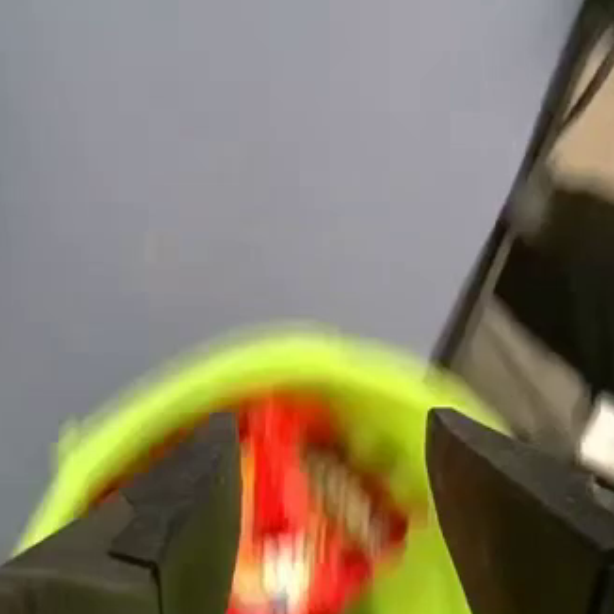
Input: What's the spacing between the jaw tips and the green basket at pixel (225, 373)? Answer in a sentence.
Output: From the fingertips, the distance to the green basket comes to 1.8 in.
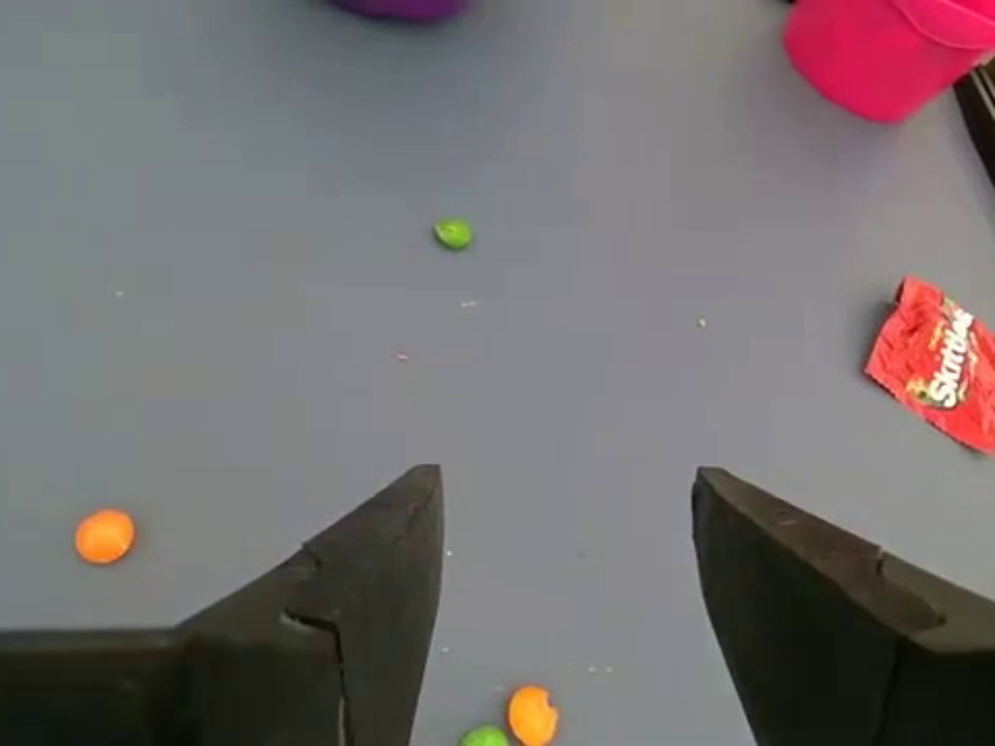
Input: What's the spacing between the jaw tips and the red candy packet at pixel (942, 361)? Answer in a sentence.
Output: From the fingertips, the distance to the red candy packet at pixel (942, 361) comes to 12.0 in.
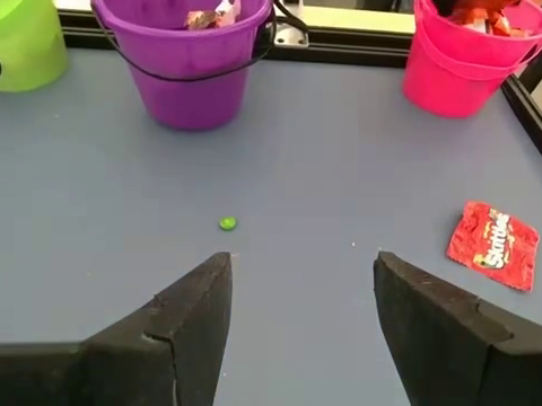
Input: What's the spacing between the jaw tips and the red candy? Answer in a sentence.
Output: From the fingertips, the distance to the red candy comes to 12.2 in.
